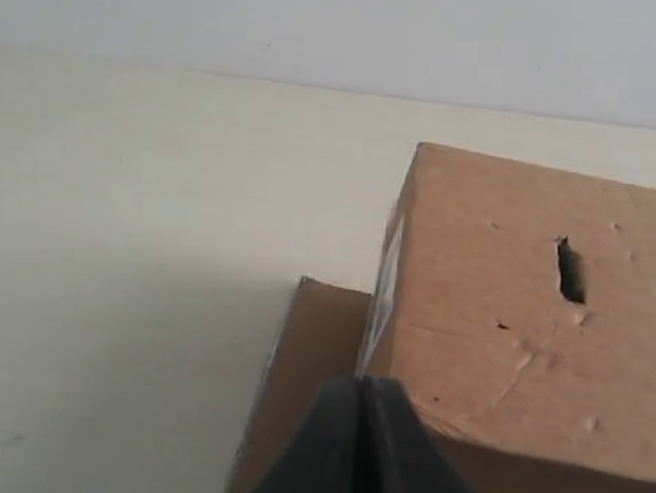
By my estimate, the box at [581, 388] is 0.234m from the camera.
By my estimate, the spot at [145, 474] is 0.312m from the camera.
By my estimate, the spot at [487, 100] is 0.682m from the camera.
By my estimate, the spot at [418, 74] is 0.666m from the camera.
By my estimate, the spot at [98, 343] is 0.371m from the camera.
